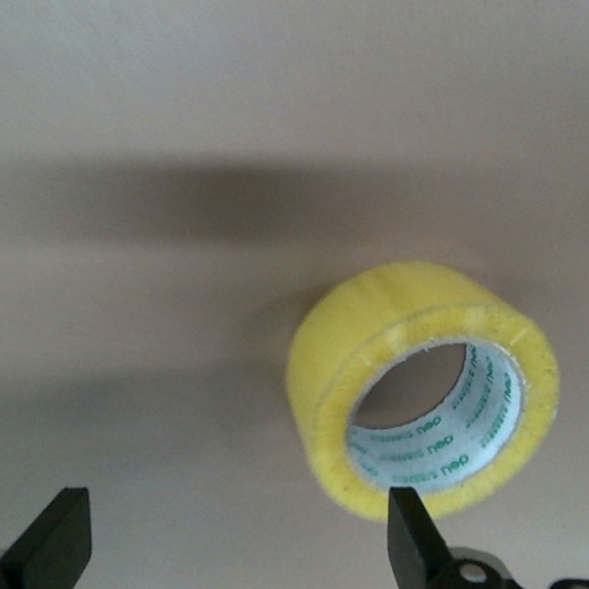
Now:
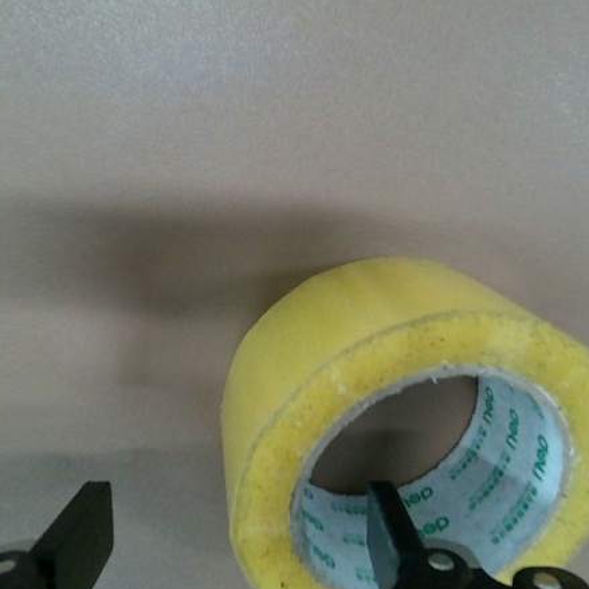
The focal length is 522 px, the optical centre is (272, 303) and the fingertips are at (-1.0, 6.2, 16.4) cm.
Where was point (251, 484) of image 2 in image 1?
[318, 428]
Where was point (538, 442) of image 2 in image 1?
[505, 377]
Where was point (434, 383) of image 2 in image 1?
[426, 351]
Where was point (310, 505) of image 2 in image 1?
[356, 438]
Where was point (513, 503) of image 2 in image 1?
[494, 420]
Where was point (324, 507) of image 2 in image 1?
[365, 438]
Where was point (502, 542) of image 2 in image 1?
[488, 446]
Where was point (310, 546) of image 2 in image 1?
[359, 463]
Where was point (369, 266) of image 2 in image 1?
[379, 272]
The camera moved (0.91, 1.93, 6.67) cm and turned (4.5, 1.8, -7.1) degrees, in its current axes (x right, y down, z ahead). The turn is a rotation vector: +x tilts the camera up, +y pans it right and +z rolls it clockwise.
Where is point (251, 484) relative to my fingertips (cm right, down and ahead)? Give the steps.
Match in image 1: (318, 428)
Lens distortion: small
Corrected for the turn = (318, 428) rotated by (-4.5, -1.8, 7.1) degrees = (284, 476)
Parallax in x = 284 - 251 = 33 px
Pixels from centre = 284 - 272 = 12 px
Depth = (focal length * move right - pixels from centre * move ahead) / parallax = (522 * 0.91 - 12 * 6.67) / 33 = (475.02 - 80.04) / 33 = 394.98 / 33 = 12.0 cm
Right of the camera = (x - centre x) * depth / focal length = (251 - 272) * 12.0 / 522 = -0.5 cm
Down from the camera = (y - centre y) * depth / focal length = (484 - 303) * 12.0 / 522 = 4.2 cm
From the fingertips = (right, down, depth) - fingertips = (-0.5, 4.2, 12.0) - (-1.0, 6.2, 16.4) = (0.5, -2.0, -4.4) cm
Between the fingers? no
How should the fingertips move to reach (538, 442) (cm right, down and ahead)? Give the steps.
Match in image 1: (505, 377)
Lens distortion: small
Corrected for the turn = (505, 377) rotated by (-4.5, -1.8, 7.1) degrees = (476, 446)
Parallax in x = 476 - 538 = -62 px
Pixels from centre = 476 - 272 = 204 px
Depth = (focal length * move right - pixels from centre * move ahead) / parallax = (522 * 0.91 - 204 * 6.67) / (-62) = (475.02 - 1360.68) / (-62) = -885.66 / (-62) = 14.3 cm
Right of the camera = (x - centre x) * depth / focal length = (538 - 272) * 14.3 / 522 = 7.3 cm
Down from the camera = (y - centre y) * depth / focal length = (442 - 303) * 14.3 / 522 = 3.8 cm
From the fingertips = (right, down, depth) - fingertips = (7.3, 3.8, 14.3) - (-1.0, 6.2, 16.4) = (8.3, -2.4, -2.1) cm
Between the fingers? no
